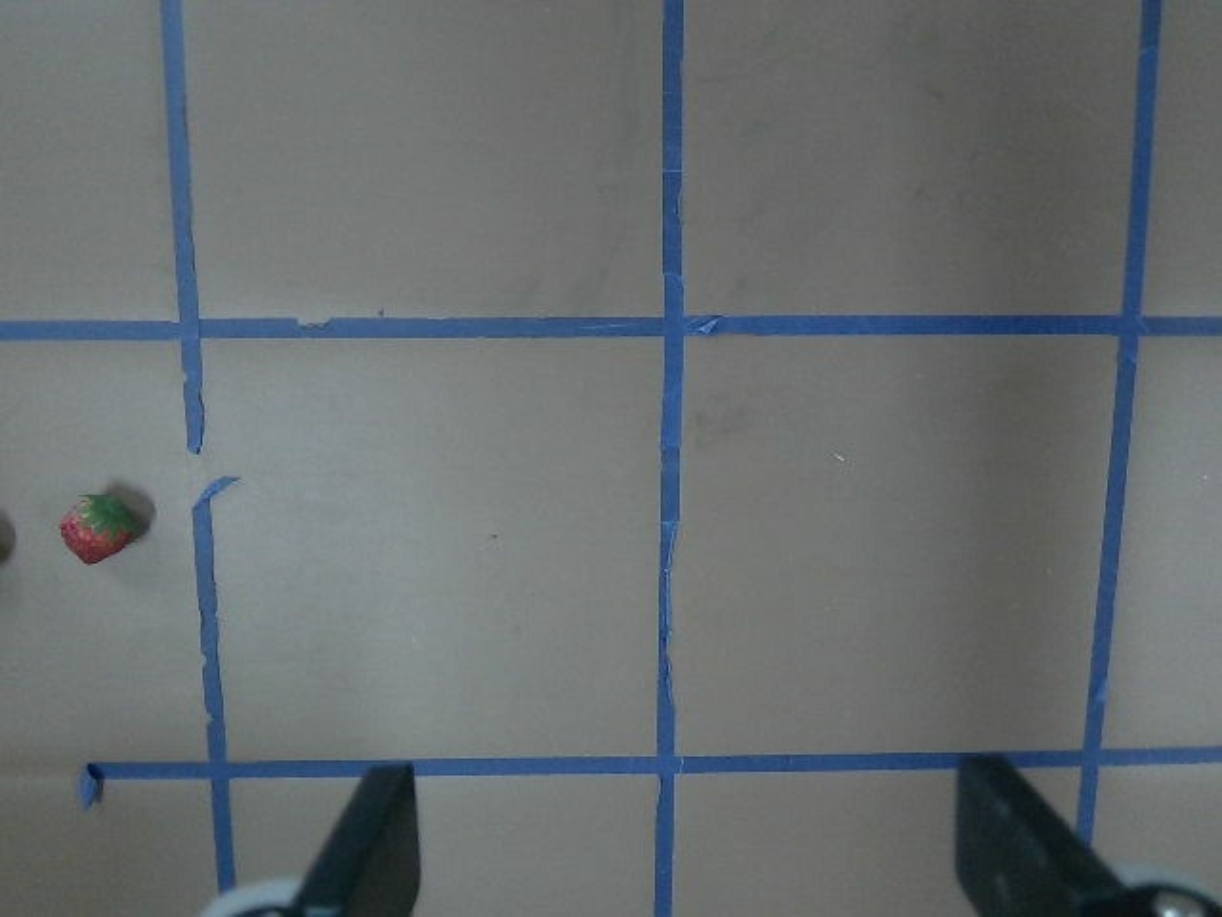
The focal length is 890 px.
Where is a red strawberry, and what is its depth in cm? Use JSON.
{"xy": [100, 526], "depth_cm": 43.5}
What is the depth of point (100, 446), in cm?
45.5
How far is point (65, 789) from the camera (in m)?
0.49
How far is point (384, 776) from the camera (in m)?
0.14
